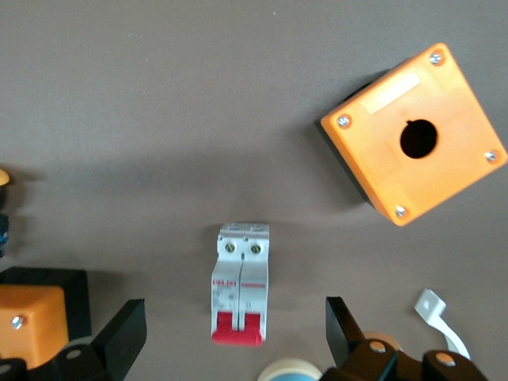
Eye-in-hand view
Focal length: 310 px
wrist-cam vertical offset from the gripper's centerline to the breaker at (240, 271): up by 3 mm
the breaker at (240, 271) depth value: 200 mm
